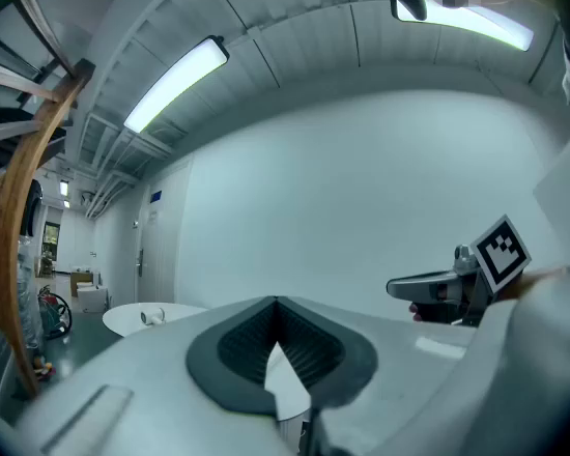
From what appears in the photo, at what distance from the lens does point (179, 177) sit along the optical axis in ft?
4.294

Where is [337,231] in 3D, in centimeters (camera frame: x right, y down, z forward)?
(25.3, 1.9, 74.5)

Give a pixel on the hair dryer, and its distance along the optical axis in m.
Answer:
(152, 315), 0.569 m

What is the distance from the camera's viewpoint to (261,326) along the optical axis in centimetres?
8.9

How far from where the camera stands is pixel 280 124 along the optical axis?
3.180ft

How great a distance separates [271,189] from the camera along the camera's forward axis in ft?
2.981

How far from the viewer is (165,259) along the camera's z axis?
47.05 inches

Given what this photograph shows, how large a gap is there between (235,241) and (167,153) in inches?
61.09

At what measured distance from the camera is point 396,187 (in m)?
0.672

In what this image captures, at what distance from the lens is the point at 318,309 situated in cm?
8.9

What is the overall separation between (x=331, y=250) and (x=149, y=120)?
5.546 ft

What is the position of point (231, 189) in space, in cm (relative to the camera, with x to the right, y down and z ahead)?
(-36.7, -26.7, 102.2)

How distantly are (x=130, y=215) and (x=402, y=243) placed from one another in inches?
119.98

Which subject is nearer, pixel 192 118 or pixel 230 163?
pixel 230 163

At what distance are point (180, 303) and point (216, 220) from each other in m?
0.744

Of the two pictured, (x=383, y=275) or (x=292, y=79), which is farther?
(x=292, y=79)

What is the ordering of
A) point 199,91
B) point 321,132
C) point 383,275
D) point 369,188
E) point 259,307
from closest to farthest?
point 259,307 < point 383,275 < point 369,188 < point 321,132 < point 199,91

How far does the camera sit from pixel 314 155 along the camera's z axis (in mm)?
844
